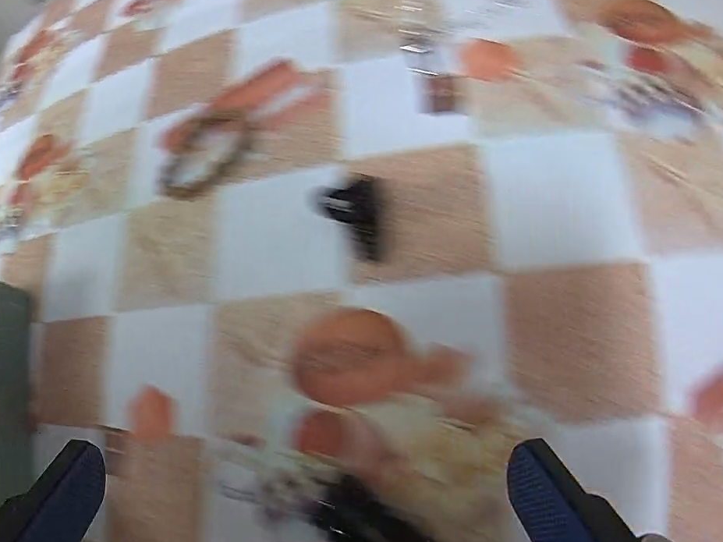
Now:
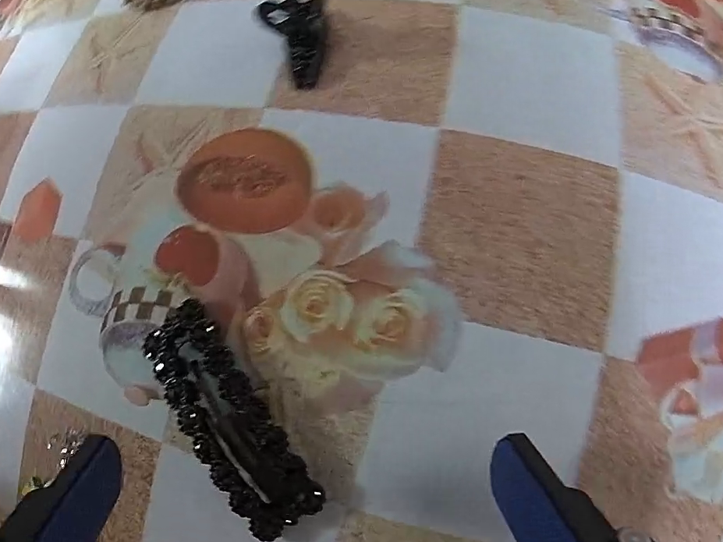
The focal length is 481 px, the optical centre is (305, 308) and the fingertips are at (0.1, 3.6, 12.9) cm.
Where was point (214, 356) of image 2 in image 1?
[370, 509]
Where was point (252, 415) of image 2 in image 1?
out of view
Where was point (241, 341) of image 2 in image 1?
[390, 493]
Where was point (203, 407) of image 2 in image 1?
out of view
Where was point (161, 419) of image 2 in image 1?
out of view
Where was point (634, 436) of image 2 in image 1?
[702, 467]
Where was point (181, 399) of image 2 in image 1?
out of view
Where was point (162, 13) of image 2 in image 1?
[201, 200]
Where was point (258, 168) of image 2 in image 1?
[356, 345]
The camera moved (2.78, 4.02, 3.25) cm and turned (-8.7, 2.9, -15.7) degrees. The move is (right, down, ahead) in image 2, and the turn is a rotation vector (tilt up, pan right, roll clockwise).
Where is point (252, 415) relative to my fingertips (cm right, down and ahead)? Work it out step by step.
Match in image 1: out of view, so can't triangulate
Estimated depth ≈ 14.1 cm
Right of the camera = (x − centre x) × depth ÷ focal length = (252 − 305) × 14.1 ÷ 481 = -1.6 cm
Down from the camera = (y − centre y) × depth ÷ focal length = (415 − 308) × 14.1 ÷ 481 = 3.1 cm
Offset = (right, down, depth) − fingertips = (-1.6, 3.1, 14.1) − (0.1, 3.6, 12.9) = (-1.7, -0.5, 1.2) cm
Between the fingers? maybe
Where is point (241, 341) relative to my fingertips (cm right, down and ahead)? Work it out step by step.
Match in image 1: (390, 493)
Lens distortion: too large to triangulate
Estimated depth ≈ 15.6 cm
Right of the camera = (x − centre x) × depth ÷ focal length = (241 − 305) × 15.6 ÷ 481 = -2.1 cm
Down from the camera = (y − centre y) × depth ÷ focal length = (341 − 308) × 15.6 ÷ 481 = 1.1 cm
Offset = (right, down, depth) − fingertips = (-2.1, 1.1, 15.6) − (0.1, 3.6, 12.9) = (-2.2, -2.5, 2.7) cm
Between the fingers? no
